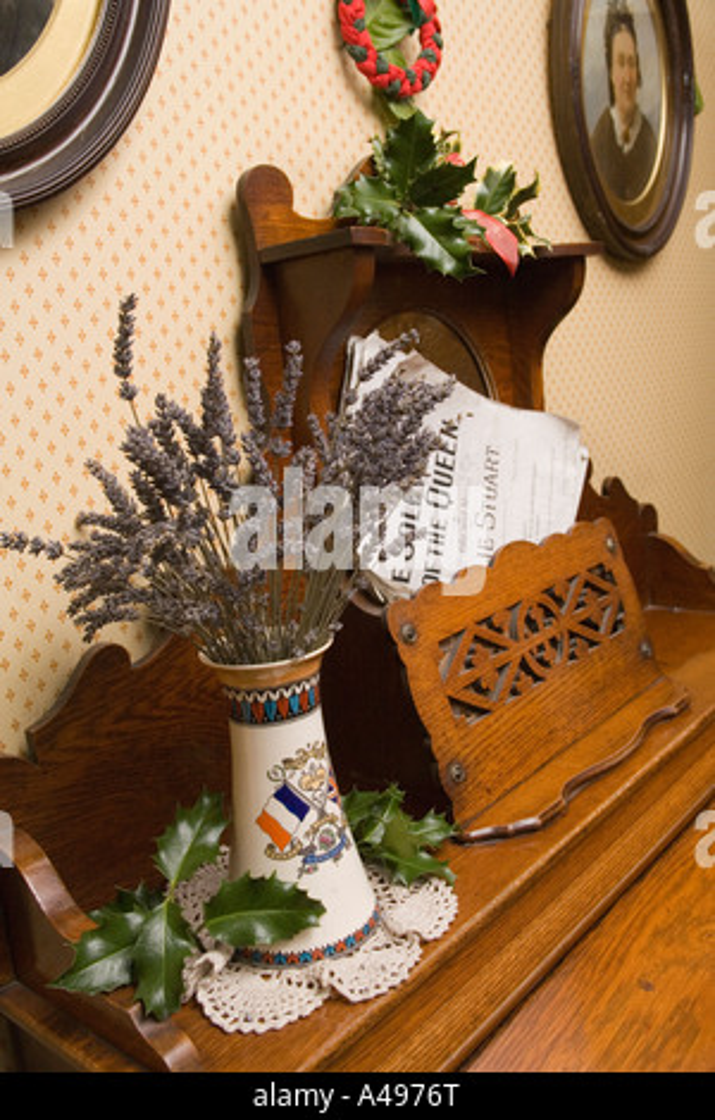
closest between the spot at pixel column 60, row 632 and the ceramic vase at column 291, row 806 - The ceramic vase at column 291, row 806
closest between the sheet music at column 475, row 480 and the holly leaf at column 260, row 911 - The holly leaf
closest between the spot at pixel column 22, row 258 and the crocheted doily at column 322, row 978 - The crocheted doily at column 322, row 978
